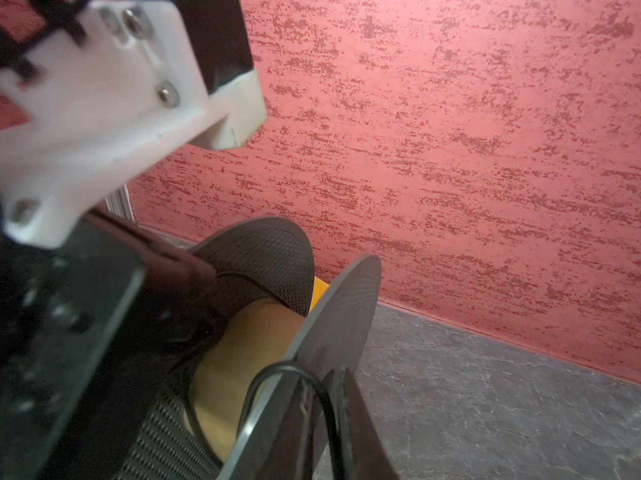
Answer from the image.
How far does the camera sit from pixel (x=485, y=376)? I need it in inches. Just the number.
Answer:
17.9
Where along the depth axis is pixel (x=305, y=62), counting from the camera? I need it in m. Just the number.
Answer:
0.416
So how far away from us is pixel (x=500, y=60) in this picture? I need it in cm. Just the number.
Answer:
34.6
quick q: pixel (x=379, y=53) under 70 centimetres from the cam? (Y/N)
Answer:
Y
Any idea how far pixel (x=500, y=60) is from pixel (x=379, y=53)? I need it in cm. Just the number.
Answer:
15.8
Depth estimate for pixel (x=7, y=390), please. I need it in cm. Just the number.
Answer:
5.6
